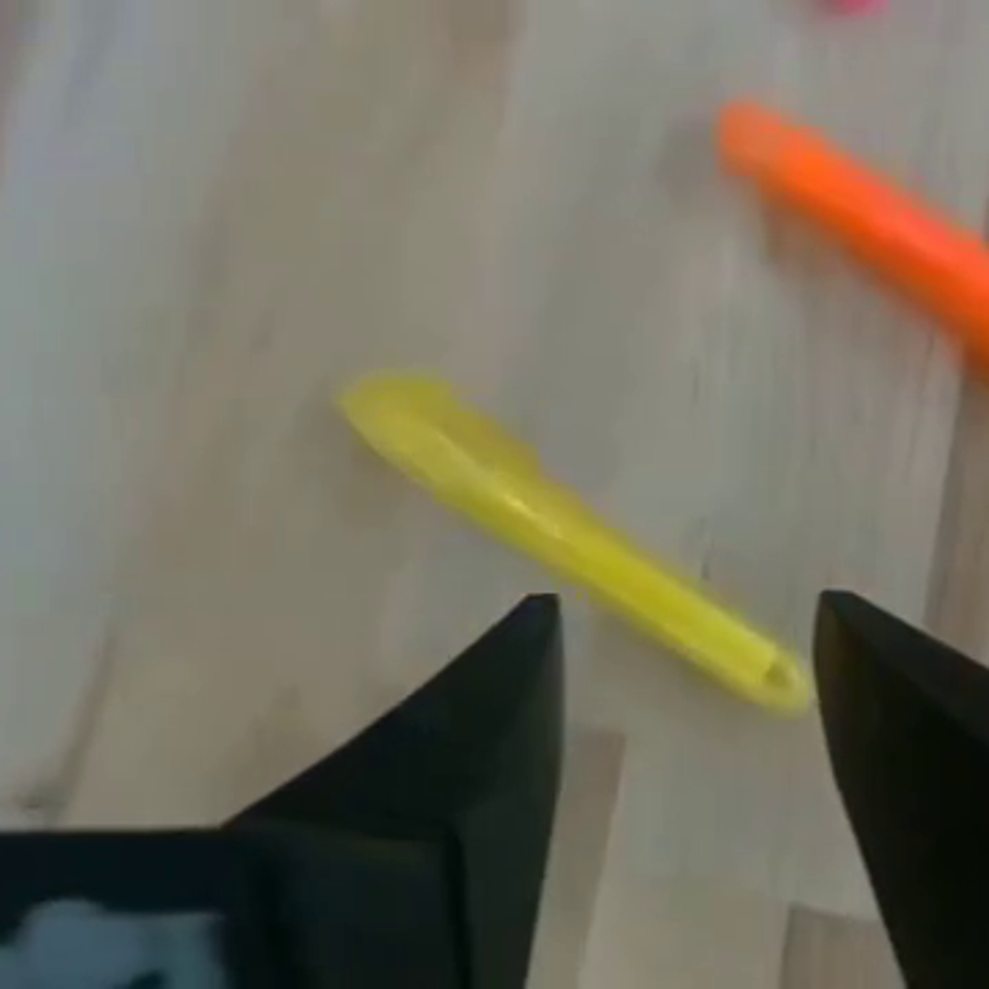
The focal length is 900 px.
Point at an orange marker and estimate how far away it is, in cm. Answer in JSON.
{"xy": [940, 267], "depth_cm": 14.1}
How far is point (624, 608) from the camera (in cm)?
13.9
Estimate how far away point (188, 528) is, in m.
0.149
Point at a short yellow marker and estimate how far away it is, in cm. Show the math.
Position in the image: (570, 561)
Edges: (359, 382), (803, 707)
Size in the image = sqrt((803 - 359)^2 + (707 - 382)^2) = 550 px
Physical size: about 8.9 cm
Distance = focal length * physical size / size in the image = 900 * 8.9 / 550 = 14.6 cm
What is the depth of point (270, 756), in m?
0.143
